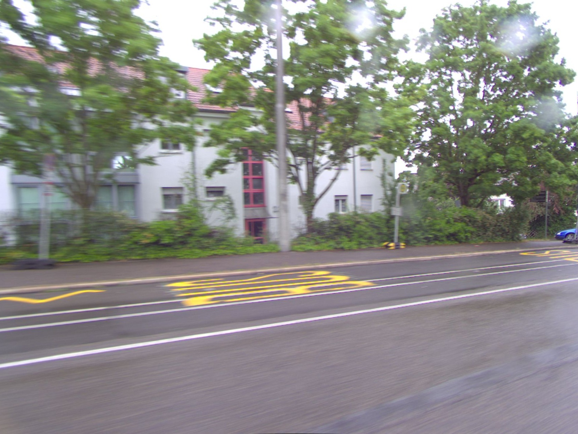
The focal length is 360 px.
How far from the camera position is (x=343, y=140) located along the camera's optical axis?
12.7m

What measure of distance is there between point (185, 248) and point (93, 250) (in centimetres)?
240

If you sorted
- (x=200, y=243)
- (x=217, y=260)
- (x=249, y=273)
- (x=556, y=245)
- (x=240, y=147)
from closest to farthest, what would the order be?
(x=249, y=273) < (x=217, y=260) < (x=200, y=243) < (x=240, y=147) < (x=556, y=245)

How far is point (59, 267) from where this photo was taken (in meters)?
8.58

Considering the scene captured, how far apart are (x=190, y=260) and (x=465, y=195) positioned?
16.0m

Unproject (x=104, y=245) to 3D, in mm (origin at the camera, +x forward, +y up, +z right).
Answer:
(9771, -740, -4979)

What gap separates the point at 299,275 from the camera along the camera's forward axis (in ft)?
27.5

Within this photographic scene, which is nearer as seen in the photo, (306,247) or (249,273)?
(249,273)

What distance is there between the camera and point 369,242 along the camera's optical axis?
554 inches

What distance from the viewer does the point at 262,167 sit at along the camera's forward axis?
65.3ft

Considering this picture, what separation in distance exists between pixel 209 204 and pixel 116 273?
982cm

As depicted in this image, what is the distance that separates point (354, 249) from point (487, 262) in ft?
14.0

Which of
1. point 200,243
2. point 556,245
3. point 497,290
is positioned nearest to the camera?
point 497,290

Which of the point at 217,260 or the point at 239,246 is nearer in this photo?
the point at 217,260

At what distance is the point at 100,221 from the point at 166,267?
3311 millimetres

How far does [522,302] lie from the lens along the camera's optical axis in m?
6.10

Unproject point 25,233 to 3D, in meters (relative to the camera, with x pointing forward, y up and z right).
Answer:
(9.13, -0.39, -6.63)

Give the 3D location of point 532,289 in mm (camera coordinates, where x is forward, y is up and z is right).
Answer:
(7256, -1456, 5075)

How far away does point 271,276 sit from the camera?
329 inches

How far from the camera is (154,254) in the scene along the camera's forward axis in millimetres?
10431

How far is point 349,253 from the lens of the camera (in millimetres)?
11572

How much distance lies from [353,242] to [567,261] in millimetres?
6938

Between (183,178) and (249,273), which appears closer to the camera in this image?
(249,273)
